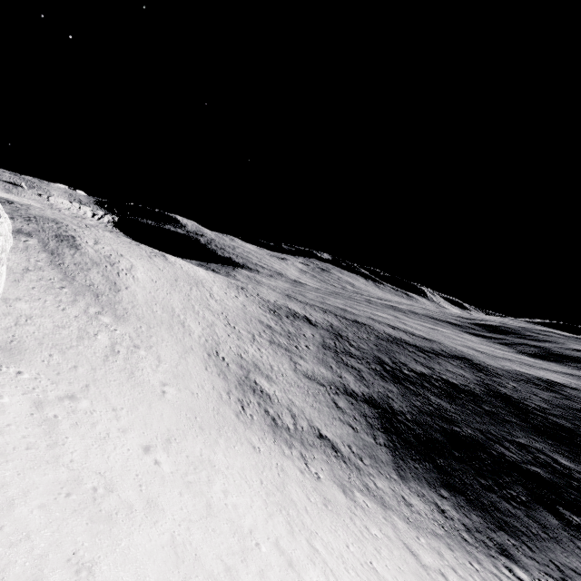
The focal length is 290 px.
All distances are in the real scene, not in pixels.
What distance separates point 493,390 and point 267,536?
59.9m

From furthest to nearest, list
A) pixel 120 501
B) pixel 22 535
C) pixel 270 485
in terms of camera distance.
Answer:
pixel 270 485, pixel 120 501, pixel 22 535

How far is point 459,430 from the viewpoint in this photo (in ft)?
137

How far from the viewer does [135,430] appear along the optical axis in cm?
1653

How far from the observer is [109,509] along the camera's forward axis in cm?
1024

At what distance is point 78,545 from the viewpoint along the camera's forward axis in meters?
8.28

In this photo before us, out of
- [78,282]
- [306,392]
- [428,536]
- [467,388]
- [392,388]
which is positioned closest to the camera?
[428,536]

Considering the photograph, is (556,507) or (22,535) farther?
(556,507)

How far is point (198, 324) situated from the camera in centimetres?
3934

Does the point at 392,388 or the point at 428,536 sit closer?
the point at 428,536

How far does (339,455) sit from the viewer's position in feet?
99.1

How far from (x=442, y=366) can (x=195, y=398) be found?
59.3 metres

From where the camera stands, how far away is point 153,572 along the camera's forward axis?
8797mm

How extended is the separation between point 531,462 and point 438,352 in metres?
39.2

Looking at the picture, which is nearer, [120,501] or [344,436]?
[120,501]

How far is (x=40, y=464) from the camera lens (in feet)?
33.9

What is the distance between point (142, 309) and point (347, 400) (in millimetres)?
29631

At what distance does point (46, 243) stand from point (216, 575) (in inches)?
1423

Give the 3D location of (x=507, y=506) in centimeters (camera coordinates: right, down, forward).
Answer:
(2242, 2223, 2995)

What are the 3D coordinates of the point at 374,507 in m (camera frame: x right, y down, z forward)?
(7.16, 18.55, 24.78)

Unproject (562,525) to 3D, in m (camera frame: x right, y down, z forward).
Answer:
(26.72, 23.06, 28.55)

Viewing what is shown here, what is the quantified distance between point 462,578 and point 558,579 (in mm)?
10129

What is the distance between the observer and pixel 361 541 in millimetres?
19344
